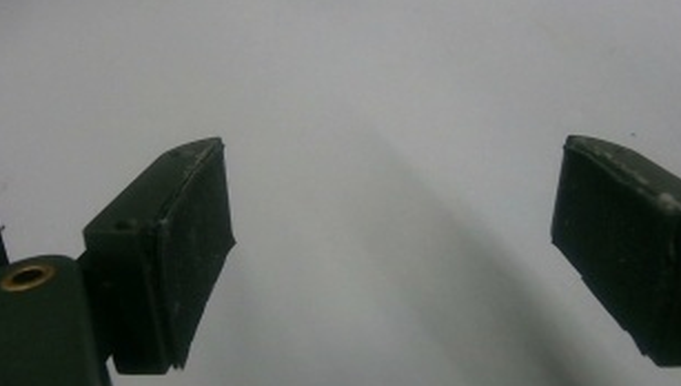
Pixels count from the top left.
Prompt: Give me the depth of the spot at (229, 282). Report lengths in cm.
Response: Around 15.4 centimetres

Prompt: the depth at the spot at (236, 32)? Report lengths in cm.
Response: Around 20.6 centimetres

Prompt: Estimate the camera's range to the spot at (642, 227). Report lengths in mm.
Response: Around 74 millimetres

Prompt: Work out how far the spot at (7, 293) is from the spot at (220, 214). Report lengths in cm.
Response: Around 4.1 centimetres

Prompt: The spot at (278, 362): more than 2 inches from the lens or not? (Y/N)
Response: Y

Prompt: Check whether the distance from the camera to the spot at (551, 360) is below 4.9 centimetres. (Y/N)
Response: N

